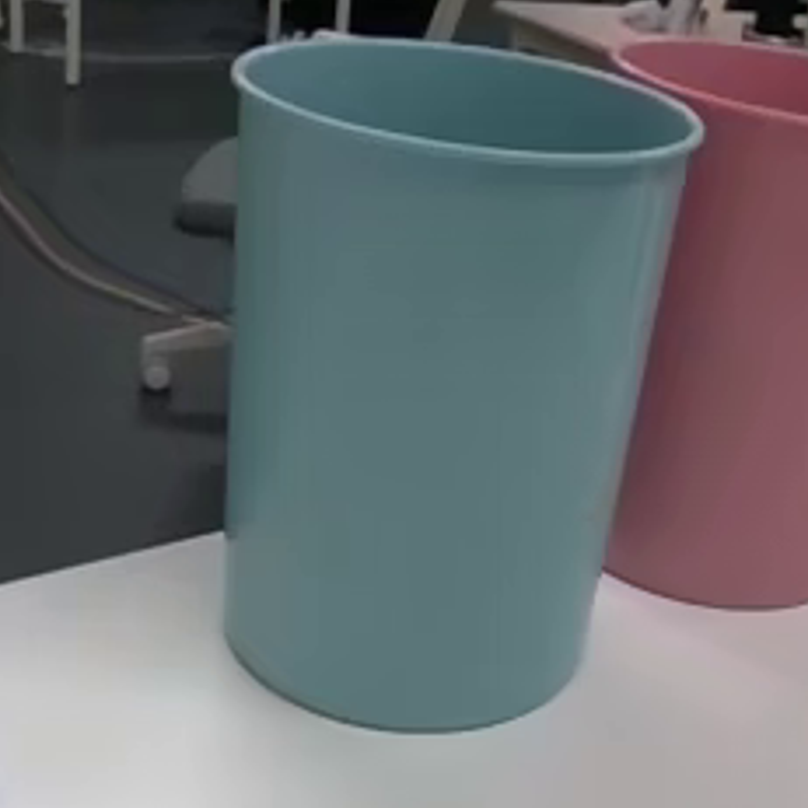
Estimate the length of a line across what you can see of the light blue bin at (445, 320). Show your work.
Actual size ≈ 23.6 cm
Edges: (458, 726), (469, 51)
Size in pixels = sqrt((469 - 458)^2 + (726 - 51)^2) = 675 px
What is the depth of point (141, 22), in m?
4.626
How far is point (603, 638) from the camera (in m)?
0.528
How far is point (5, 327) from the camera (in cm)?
252.9
